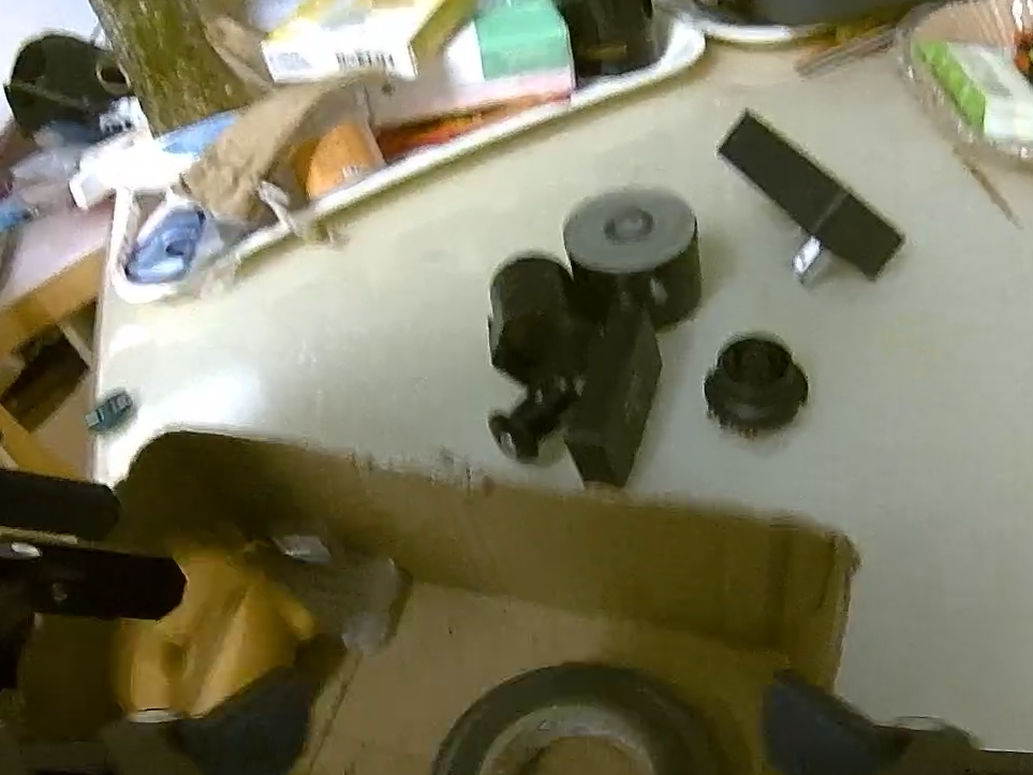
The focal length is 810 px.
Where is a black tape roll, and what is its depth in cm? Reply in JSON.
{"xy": [631, 242], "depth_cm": 33.0}
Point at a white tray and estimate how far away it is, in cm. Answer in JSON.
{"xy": [684, 43], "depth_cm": 49.7}
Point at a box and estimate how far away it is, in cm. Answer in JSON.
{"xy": [363, 18], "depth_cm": 43.4}
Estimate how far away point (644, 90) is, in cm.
49.1
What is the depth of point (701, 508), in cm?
20.2
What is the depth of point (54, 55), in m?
0.66
